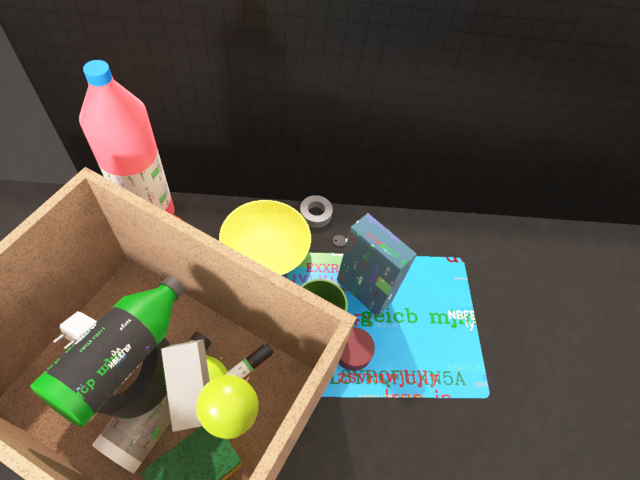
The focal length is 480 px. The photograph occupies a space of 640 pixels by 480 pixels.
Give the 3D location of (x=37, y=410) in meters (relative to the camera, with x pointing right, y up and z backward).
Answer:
(-0.393, -0.236, -0.669)

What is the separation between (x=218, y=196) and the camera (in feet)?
2.921

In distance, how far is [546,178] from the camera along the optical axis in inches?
50.69

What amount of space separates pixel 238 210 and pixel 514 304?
502 mm

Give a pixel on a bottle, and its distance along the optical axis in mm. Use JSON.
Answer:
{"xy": [122, 137], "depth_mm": 643}

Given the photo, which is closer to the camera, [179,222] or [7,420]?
[179,222]

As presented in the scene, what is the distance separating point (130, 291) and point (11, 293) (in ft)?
0.635

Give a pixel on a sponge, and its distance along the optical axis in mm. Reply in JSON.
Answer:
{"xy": [196, 459], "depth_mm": 620}

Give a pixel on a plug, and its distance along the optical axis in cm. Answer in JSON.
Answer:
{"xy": [74, 328], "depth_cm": 59.7}

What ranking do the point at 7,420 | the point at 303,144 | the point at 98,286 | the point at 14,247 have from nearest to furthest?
the point at 14,247 < the point at 7,420 < the point at 98,286 < the point at 303,144

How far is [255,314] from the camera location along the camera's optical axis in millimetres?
681

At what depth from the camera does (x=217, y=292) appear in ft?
2.273

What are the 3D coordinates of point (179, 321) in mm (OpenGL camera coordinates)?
(-220, -127, -755)

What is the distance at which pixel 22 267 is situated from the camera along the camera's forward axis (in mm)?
594

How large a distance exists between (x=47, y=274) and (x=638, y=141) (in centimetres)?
127.6

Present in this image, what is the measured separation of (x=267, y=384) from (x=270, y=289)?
0.204m

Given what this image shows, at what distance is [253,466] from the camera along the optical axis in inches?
25.85

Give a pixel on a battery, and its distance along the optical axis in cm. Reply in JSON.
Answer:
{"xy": [251, 362], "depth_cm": 62.1}

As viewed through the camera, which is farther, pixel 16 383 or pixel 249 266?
pixel 16 383

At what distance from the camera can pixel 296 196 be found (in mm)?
1380

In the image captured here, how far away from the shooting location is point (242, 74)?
102.1cm
